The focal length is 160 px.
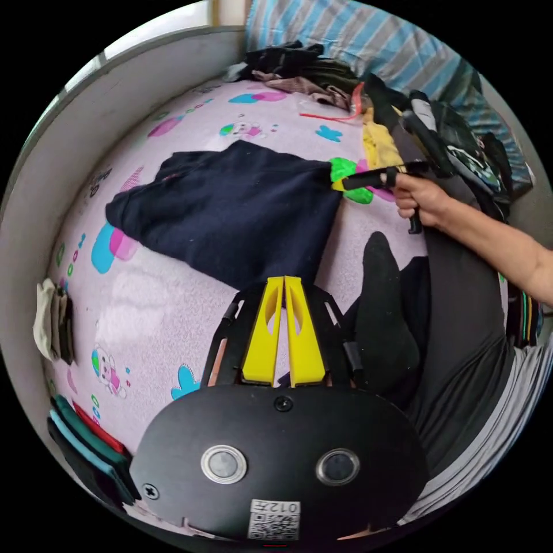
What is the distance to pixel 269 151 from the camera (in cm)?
31.2

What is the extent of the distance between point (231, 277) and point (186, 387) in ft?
0.738

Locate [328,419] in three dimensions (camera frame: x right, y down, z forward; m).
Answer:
(0.017, 0.046, 0.041)

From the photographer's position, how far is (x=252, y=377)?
62 mm

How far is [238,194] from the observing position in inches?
11.11

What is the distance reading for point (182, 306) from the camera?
0.850ft

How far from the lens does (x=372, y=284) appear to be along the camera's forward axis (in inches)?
8.26

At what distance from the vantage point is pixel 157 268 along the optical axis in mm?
268

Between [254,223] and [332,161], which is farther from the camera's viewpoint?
[332,161]

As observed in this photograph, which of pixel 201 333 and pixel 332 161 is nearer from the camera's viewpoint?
pixel 201 333

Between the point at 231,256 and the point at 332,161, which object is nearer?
the point at 231,256

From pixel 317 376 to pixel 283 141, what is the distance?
1.616 ft

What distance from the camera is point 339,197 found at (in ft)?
0.974

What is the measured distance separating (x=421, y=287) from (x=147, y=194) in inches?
24.05

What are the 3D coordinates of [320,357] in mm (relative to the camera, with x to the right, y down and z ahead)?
(19, 35, 69)

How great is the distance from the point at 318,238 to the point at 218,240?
170 millimetres

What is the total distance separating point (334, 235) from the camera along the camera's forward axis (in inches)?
11.58

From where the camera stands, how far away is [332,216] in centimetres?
28.4

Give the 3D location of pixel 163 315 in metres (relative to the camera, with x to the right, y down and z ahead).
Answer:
(-0.215, 0.064, 0.254)

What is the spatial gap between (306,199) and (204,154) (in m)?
0.291

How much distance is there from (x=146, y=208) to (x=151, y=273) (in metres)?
0.145
